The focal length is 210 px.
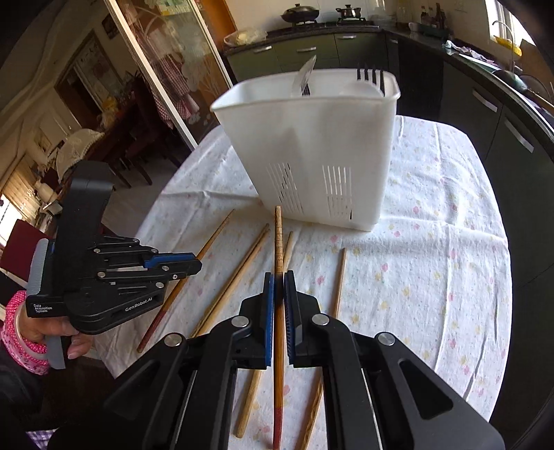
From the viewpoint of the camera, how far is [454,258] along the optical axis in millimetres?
172

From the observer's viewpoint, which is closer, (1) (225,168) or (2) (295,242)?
(2) (295,242)

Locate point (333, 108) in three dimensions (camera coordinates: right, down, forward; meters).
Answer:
(0.036, -0.074, 0.114)

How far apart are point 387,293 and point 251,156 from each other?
18.4 centimetres

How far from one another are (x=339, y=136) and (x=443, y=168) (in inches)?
9.14

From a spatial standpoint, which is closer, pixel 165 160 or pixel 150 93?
pixel 150 93

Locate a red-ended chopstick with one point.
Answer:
(278, 242)

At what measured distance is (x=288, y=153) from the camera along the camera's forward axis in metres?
0.165

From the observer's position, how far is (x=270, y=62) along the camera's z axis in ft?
4.319

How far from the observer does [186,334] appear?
21.5 cm

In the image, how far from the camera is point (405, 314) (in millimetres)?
165

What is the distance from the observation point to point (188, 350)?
6.4 centimetres

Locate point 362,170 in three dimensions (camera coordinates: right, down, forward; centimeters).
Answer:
(6.7, -4.5, 15.1)

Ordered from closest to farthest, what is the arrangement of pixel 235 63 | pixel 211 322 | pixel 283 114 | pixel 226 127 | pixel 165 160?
pixel 283 114
pixel 226 127
pixel 211 322
pixel 235 63
pixel 165 160

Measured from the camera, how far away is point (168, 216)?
34.3 centimetres

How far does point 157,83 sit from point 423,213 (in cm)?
116.3

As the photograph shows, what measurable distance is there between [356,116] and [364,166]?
1.74 inches

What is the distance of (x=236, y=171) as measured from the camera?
0.351m
